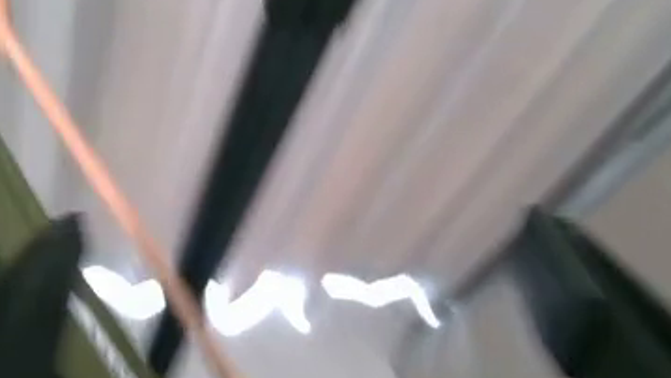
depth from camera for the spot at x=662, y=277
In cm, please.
108.2
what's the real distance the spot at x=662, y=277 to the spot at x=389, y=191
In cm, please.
51.2
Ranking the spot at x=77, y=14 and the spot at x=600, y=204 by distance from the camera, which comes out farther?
spot at x=600, y=204
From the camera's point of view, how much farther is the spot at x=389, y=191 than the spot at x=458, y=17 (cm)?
29.0
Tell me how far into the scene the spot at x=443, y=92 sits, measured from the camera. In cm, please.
113.7
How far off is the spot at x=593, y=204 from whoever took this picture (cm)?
121.1
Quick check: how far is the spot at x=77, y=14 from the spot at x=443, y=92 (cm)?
63.4
